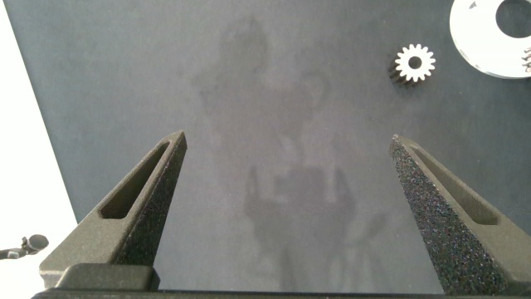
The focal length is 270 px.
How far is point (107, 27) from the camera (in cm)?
36.1
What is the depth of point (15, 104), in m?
0.373
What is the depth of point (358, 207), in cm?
32.4
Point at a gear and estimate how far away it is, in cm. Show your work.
Position in the image: (413, 66)
Opposite edges: (406, 84), (422, 47)
Size in the image = √((422 − 406)² + (84 − 47)²) = 40 px
True size ≈ 4.2 cm
Distance from the camera = focal length × true size / size in the image = 270 × 4.2 / 40 = 28.4 cm
